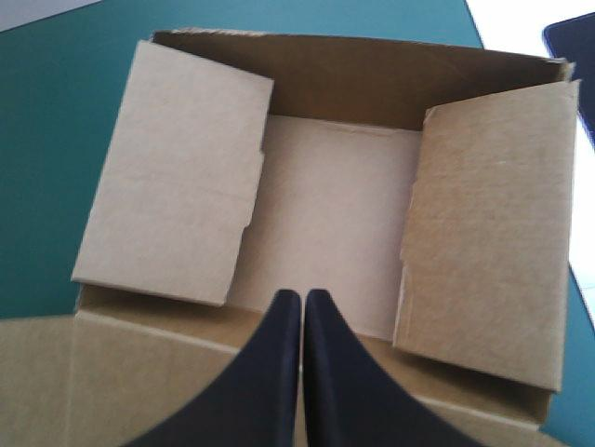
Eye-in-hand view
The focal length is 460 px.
distance the spot at pixel x=586, y=292 and the spot at pixel x=444, y=250
Measure in centimeters. No need to be exact.

about 13 centimeters

Depth reading at the spot at pixel x=420, y=419? Measure in centimeters. No need to be exact.

about 7 centimeters

Which is the far one, the spot at pixel x=586, y=292 or the spot at pixel x=284, y=114?

the spot at pixel x=284, y=114

Give me the depth of the spot at pixel x=99, y=268. Measure in centimeters. No need to be exact.

about 27 centimeters

Less than 50 centimeters between the lens and the spot at pixel x=444, y=250? (yes/no)

yes

How far does the spot at pixel x=371, y=67 lie from the point of view of this shot? Measure in centimeters. No need to be exact.

about 31 centimeters

